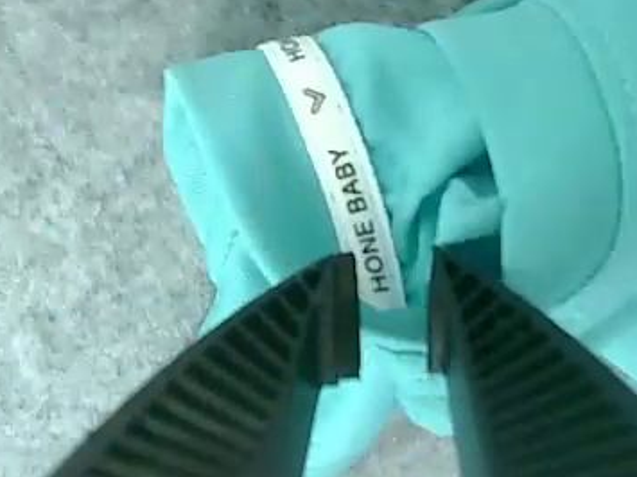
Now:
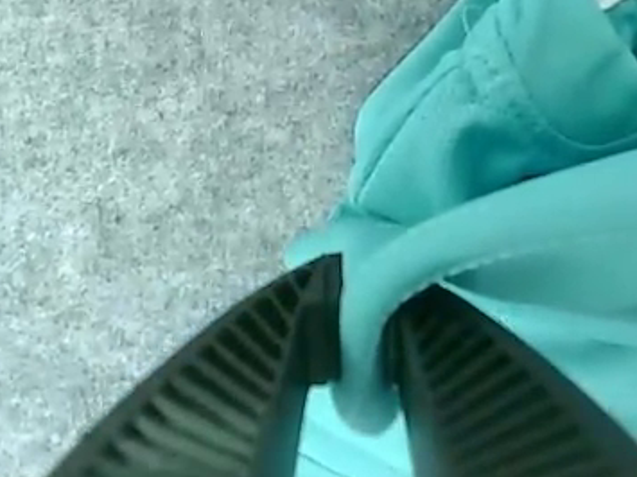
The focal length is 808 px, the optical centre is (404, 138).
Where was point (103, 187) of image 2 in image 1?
[28, 296]
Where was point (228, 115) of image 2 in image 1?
[101, 201]
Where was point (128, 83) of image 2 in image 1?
[11, 204]
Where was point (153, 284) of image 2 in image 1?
[100, 360]
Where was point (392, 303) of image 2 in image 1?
hidden
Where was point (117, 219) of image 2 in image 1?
[50, 319]
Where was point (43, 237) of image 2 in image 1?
out of view
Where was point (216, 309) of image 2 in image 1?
[159, 362]
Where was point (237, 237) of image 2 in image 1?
[151, 298]
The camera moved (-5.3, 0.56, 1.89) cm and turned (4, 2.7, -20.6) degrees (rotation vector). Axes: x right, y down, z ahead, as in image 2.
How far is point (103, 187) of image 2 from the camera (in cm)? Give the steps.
Match in image 1: (28, 296)
Lens distortion: small
Corrected for the turn = (28, 296) rotated by (-4, -2.7, 20.6) degrees = (-66, 203)
Parallax in x = -66 - 103 = -169 px
Pixels from centre = -66 - 404 = -470 px
Depth = (focal length * move right - pixels from centre * move ahead) / parallax = (808 * (-5.3) - (-470) * 1.89) / (-169) = (-4282.4 - (-888.3)) / (-169) = -3394.1 / (-169) = 20.1 cm
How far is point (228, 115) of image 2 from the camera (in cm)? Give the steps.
Match in image 1: (101, 201)
Lens distortion: small
Corrected for the turn = (101, 201) rotated by (-4, -2.7, 20.6) degrees = (43, 138)
Parallax in x = 43 - 228 = -185 px
Pixels from centre = 43 - 404 = -361 px
Depth = (focal length * move right - pixels from centre * move ahead) / parallax = (808 * (-5.3) - (-361) * 1.89) / (-185) = (-4282.4 - (-682.29)) / (-185) = -3600.11 / (-185) = 19.5 cm
